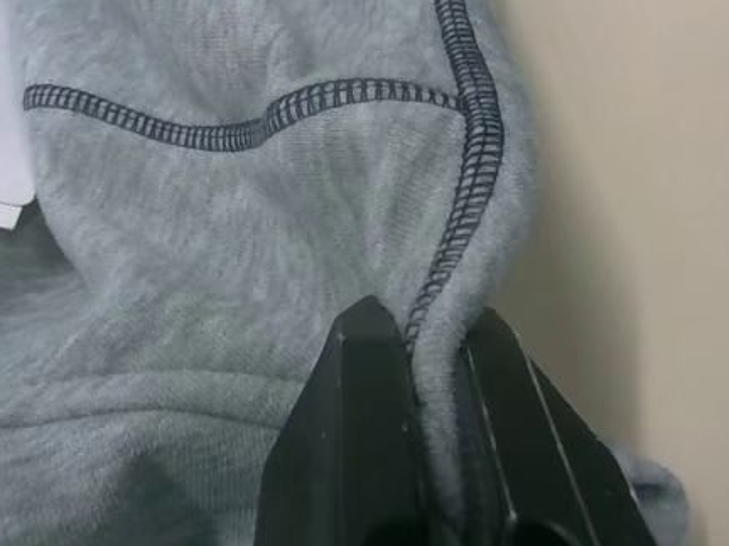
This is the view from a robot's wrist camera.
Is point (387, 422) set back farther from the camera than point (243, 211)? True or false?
False

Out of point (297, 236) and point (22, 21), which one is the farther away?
Point (22, 21)

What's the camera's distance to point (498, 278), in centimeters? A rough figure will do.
8 cm

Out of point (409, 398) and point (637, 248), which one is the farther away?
Point (637, 248)

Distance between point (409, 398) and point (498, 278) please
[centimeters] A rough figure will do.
2 cm

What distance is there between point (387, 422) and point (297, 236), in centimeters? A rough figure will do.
5 cm

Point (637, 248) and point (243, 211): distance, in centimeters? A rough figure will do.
8 cm

